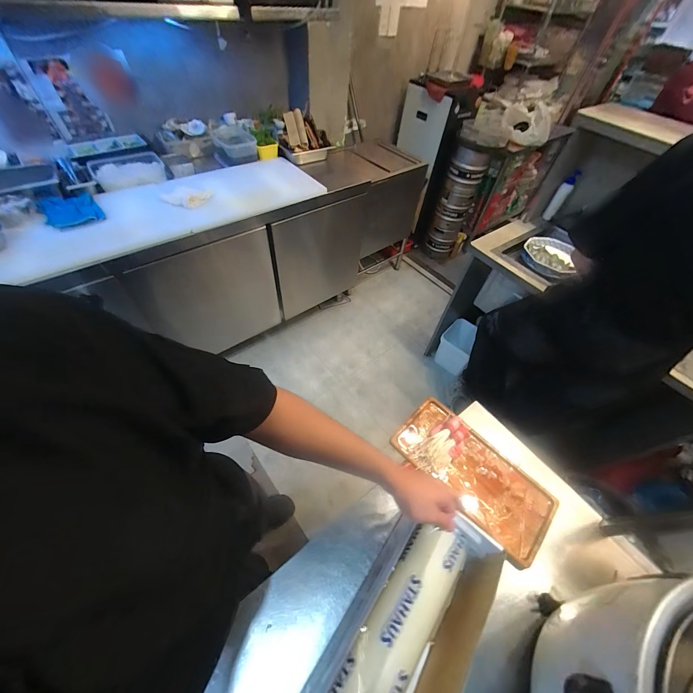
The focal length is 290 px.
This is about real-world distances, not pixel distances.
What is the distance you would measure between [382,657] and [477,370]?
1153 mm

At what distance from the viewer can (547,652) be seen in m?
0.47

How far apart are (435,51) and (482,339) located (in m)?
1.96

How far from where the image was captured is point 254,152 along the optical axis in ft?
4.69

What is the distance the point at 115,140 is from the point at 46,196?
0.46 metres

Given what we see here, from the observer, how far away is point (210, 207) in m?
1.23

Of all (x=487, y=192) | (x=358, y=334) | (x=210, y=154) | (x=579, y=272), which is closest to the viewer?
(x=579, y=272)

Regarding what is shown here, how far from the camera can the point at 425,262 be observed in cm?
249.9

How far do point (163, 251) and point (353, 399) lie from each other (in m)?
1.14

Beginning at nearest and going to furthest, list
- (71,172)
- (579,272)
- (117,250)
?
(579,272)
(117,250)
(71,172)

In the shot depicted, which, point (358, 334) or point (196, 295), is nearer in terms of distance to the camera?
point (196, 295)

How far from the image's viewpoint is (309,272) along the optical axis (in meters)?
1.67

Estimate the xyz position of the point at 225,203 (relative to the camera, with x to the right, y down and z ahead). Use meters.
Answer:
(-0.519, -0.610, 1.252)

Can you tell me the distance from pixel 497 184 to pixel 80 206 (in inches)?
99.04

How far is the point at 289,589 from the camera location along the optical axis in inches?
21.38

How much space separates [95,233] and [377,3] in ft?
6.26

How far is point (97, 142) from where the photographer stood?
1.25m

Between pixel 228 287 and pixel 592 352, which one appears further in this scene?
pixel 228 287

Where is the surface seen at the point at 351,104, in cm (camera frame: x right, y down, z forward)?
(3.2, -146.0, 176.3)

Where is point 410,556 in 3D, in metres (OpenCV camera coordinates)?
(0.109, 0.359, 0.499)

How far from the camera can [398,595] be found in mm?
463

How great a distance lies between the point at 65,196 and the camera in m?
1.04

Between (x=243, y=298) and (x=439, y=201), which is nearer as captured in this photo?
(x=243, y=298)
